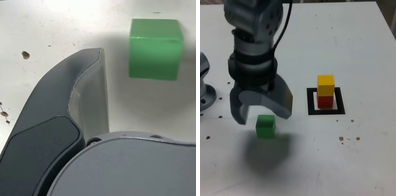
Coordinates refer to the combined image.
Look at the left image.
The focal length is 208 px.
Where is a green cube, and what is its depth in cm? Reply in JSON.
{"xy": [156, 49], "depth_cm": 15.7}
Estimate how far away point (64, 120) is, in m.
0.073
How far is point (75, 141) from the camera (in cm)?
6.6
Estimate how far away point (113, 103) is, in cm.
24.8
